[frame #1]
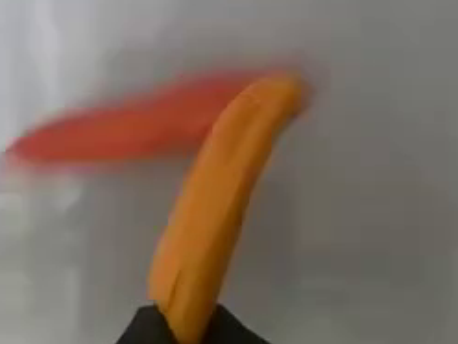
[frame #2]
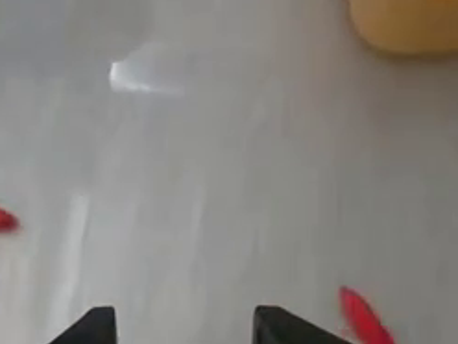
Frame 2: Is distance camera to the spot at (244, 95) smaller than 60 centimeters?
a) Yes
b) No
a
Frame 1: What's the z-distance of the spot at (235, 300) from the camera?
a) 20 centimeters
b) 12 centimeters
b
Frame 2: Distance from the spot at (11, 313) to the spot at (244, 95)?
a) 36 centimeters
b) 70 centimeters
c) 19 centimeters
c
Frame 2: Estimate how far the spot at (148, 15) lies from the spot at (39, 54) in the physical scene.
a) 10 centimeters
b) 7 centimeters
b
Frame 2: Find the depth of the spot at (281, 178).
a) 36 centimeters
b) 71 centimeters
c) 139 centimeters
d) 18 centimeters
a
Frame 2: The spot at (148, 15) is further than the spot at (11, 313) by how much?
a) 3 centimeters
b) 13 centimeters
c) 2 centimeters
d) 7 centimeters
d
